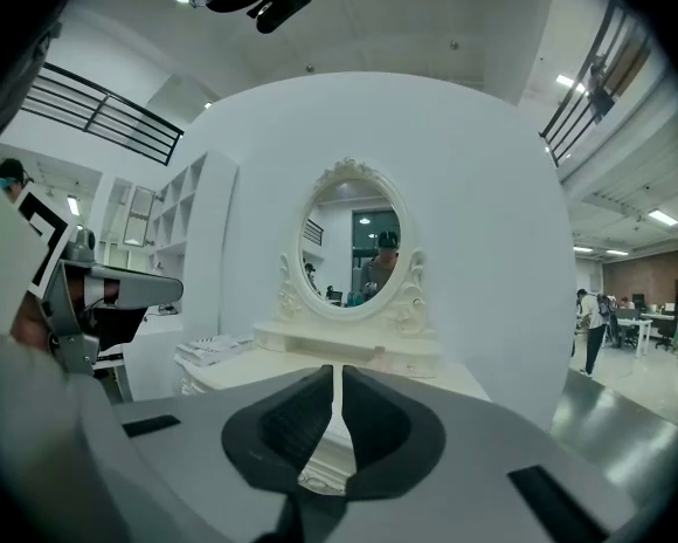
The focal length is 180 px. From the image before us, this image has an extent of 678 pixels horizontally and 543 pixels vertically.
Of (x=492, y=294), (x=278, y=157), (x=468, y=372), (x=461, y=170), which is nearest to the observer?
(x=468, y=372)

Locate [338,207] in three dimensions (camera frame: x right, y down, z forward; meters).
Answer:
(-0.002, -0.296, 0.793)

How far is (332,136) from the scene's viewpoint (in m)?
0.83

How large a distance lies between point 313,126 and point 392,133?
0.48 m

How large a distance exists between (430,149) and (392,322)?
759 mm

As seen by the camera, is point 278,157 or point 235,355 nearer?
point 235,355

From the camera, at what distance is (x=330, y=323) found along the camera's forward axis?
70.0 centimetres

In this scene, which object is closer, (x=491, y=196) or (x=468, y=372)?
(x=468, y=372)

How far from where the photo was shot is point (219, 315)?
995 mm

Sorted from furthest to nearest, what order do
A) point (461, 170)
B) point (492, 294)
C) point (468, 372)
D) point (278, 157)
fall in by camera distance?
1. point (278, 157)
2. point (461, 170)
3. point (492, 294)
4. point (468, 372)

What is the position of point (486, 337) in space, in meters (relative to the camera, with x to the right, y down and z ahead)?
(0.537, 0.235, 0.506)

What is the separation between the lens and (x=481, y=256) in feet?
1.80

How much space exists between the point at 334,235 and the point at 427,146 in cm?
58.8

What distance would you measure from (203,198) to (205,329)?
0.81 m

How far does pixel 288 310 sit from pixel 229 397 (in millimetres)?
737

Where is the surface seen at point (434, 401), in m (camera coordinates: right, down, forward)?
(0.041, 0.055, 0.059)

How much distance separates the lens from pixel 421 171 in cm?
65.3

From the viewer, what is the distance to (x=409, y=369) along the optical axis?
461 millimetres

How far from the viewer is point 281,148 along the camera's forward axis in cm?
96.7

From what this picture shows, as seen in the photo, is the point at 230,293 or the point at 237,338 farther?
the point at 230,293

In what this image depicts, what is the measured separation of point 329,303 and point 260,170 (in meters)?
0.97

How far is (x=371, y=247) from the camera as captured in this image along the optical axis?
72.5 centimetres

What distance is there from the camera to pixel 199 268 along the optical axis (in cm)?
88.1
